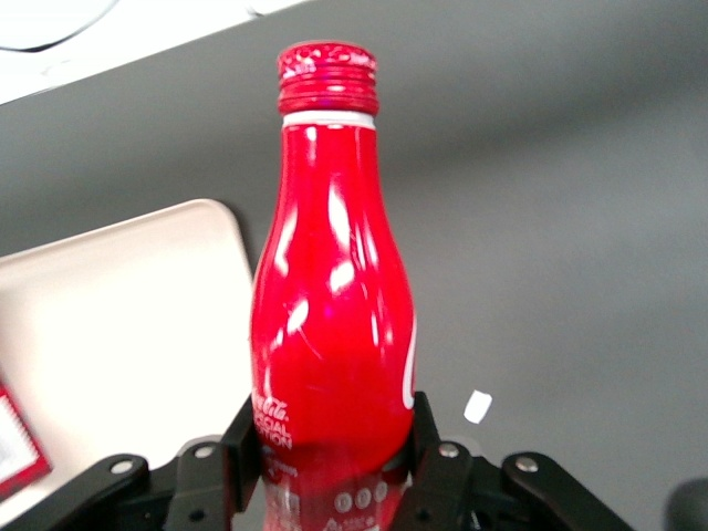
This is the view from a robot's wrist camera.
Input: Which of the surface at (134, 466) or the surface at (589, 185) is the shorter distance from the camera?
Output: the surface at (134, 466)
Input: depth of the surface at (651, 503)
Output: roughly 40.6 centimetres
Input: Let me know the depth of the surface at (668, 447).
Output: roughly 40.5 centimetres
Input: What's the spatial distance between the surface at (668, 447) and the surface at (399, 294)?
Output: roughly 43.7 centimetres
Input: Out of the surface at (399, 294) and the surface at (89, 392), which one is the farther away?
Output: the surface at (89, 392)
